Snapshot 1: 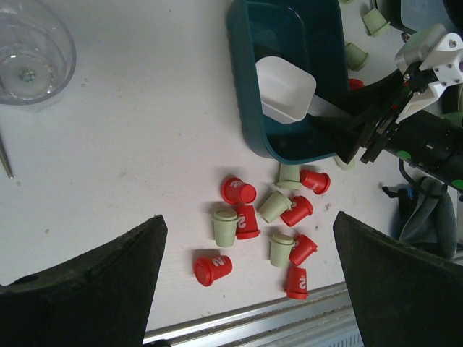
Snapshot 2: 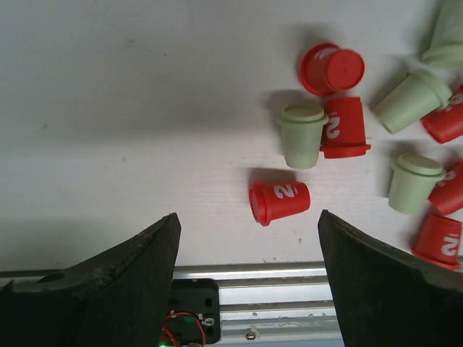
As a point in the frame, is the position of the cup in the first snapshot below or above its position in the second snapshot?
Below
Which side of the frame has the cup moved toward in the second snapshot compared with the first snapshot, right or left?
Right
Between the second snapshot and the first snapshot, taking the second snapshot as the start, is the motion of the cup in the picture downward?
Yes
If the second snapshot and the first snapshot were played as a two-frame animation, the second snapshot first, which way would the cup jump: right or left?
Left
